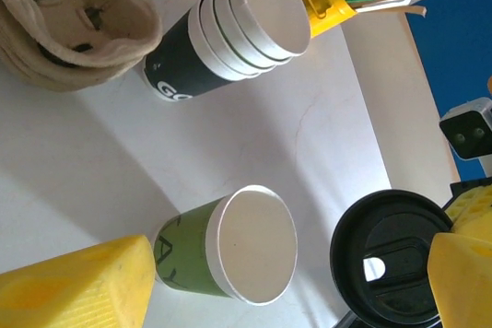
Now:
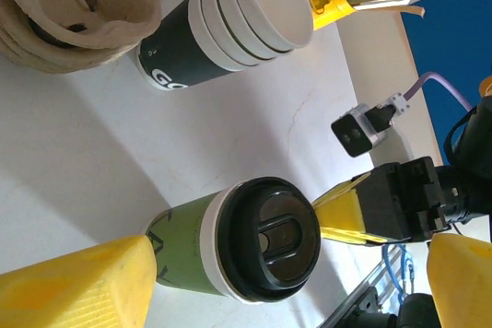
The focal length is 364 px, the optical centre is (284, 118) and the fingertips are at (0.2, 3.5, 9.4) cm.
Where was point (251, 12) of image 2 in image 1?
[247, 24]
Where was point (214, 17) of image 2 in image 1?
[212, 30]
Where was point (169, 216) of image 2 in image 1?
[178, 221]
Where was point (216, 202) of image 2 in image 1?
[221, 206]
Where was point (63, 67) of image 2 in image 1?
[70, 86]
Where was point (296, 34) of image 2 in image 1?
[292, 43]
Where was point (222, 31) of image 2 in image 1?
[221, 43]
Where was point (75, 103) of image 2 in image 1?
[85, 118]
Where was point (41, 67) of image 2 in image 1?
[50, 86]
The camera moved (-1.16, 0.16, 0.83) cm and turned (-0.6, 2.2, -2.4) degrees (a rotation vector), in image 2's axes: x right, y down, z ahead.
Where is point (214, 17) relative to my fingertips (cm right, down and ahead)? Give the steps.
Same point in image 1: (212, 30)
Lens distortion: small
Without the rotation = (212, 30) rotated by (0.6, -2.2, 2.4) degrees = (201, 22)
Disparity in x = 201 − 214 = -13 px
Pixels from centre = 201 − 284 = -83 px
Depth = (focal length × move right − pixels from centre × move ahead) / disparity = (364 × (-1.16) − (-83) × 0.83) / (-13) = (-422.24 − (-68.89)) / (-13) = -353.35 / (-13) = 27.2 cm
Right of the camera = (x − centre x) × depth / focal length = (214 − 284) × 27.2 / 364 = -5.2 cm
Down from the camera = (y − centre y) × depth / focal length = (17 − 118) × 27.2 / 364 = -7.5 cm
From the fingertips = (right, down, depth) − fingertips = (-5.2, -7.5, 27.2) − (0.2, 3.5, 9.4) = (-5.4, -11.0, 17.8) cm
Is that point where the fingertips would close? no
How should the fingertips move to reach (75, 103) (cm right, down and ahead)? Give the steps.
Same point in image 1: (85, 118)
Lens distortion: small
Without the rotation = (85, 118) rotated by (0.6, -2.2, 2.4) degrees = (67, 105)
Disparity in x = 67 − 75 = -8 px, too small to triangulate
Estimated depth ≈ 29.3 cm
Right of the camera ≈ -17.1 cm
Down from the camera ≈ -1.2 cm
From the fingertips = (right, down, depth) − fingertips = (-17.1, -1.2, 29.3) − (0.2, 3.5, 9.4) = (-17.3, -4.7, 19.9) cm
Is that point where the fingertips would close? no
